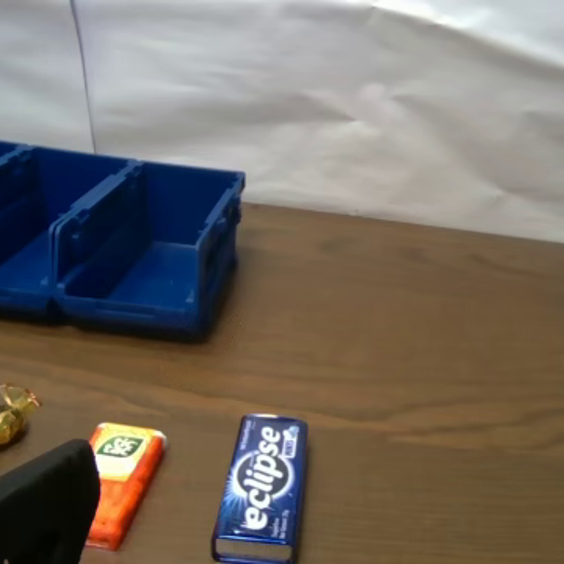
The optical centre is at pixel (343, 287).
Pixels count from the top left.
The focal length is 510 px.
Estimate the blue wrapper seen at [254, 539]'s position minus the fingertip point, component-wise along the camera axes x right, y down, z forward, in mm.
(-40, 83, 130)

